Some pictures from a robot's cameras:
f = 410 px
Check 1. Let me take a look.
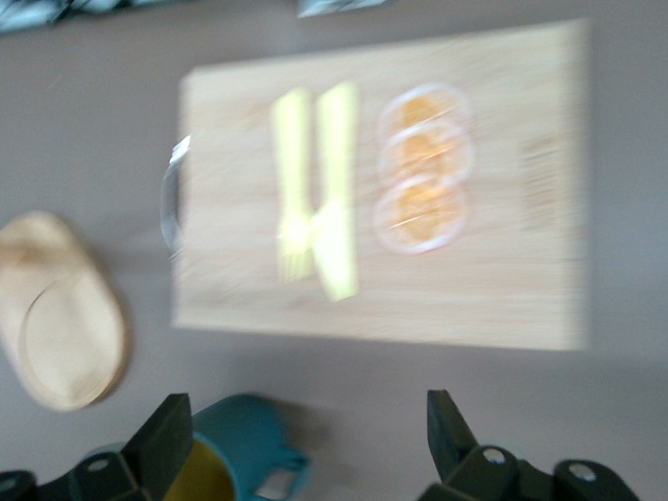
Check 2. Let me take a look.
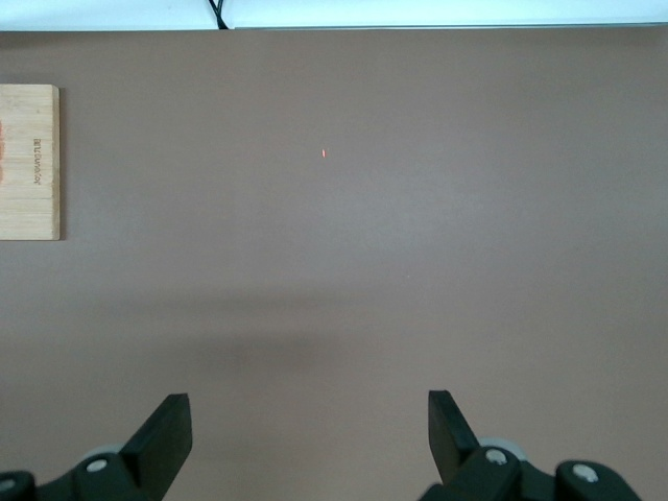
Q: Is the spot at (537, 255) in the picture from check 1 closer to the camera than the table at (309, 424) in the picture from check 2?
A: yes
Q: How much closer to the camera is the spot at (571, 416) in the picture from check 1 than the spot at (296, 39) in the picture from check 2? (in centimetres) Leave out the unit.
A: 33.1
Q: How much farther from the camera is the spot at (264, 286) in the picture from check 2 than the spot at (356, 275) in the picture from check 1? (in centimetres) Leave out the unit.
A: 29.7
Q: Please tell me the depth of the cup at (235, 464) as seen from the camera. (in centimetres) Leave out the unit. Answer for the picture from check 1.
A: 26.9
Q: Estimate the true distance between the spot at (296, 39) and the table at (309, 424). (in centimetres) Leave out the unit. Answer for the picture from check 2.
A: 59.7
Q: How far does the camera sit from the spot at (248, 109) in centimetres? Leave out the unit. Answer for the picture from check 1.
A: 36.1
